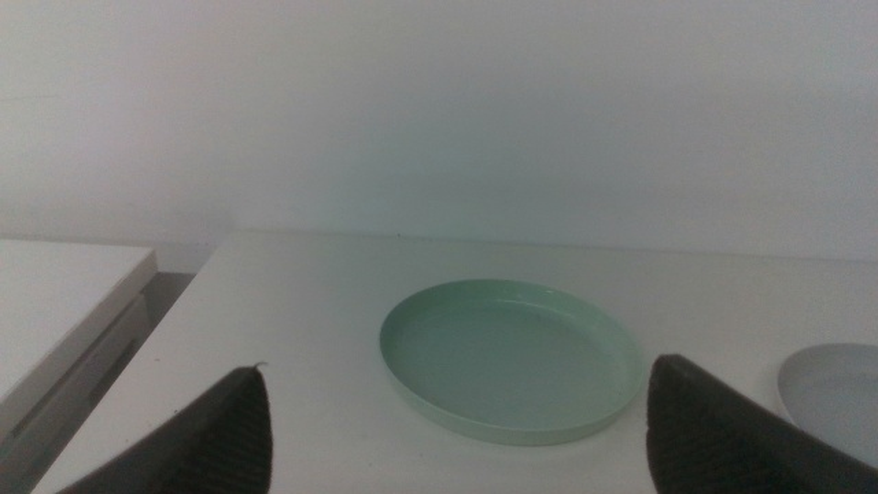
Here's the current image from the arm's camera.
After exchanging the two side halves of this picture, would the right half contain the part of the grey bowl at pixel column 830, row 391? Format: JSON
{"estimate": "no"}

If something struck the grey bowl at pixel column 830, row 391 on its right as seen in the photo, would the grey bowl at pixel column 830, row 391 move toward the middle or the edge of the frame? Format: JSON
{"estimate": "the middle"}

